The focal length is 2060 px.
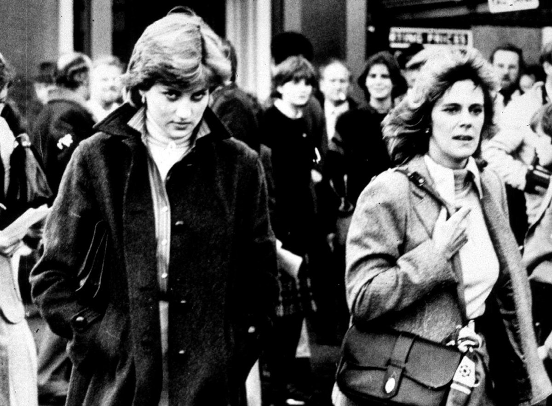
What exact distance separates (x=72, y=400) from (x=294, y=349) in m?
7.18

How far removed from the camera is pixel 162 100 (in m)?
7.53

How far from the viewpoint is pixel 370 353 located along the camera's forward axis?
7734mm

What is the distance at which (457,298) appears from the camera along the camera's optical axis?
7.80 m

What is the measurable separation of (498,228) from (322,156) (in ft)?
26.0

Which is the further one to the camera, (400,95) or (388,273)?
(400,95)

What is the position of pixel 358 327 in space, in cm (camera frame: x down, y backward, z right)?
(47, -787, 31)

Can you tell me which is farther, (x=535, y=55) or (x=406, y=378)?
(x=535, y=55)

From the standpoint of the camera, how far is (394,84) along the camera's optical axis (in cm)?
1554

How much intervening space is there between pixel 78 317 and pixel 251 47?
62.5ft

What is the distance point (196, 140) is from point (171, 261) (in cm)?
53

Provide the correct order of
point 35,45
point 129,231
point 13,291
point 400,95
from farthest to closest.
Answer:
point 35,45
point 400,95
point 13,291
point 129,231

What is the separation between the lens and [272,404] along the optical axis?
1392 centimetres

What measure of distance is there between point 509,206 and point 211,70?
7.89 meters

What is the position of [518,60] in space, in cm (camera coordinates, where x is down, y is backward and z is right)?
(-142, -2050, 241)

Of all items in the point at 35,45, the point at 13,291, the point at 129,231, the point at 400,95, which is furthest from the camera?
the point at 35,45

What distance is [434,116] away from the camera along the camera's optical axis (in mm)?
8313

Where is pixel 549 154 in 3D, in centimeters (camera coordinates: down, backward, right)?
(-31, -1338, 177)

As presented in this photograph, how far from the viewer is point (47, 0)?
21624 millimetres

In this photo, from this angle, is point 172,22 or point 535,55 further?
point 535,55

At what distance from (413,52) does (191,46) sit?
9352 mm

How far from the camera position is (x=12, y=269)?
34.4 feet

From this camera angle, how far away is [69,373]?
1338cm
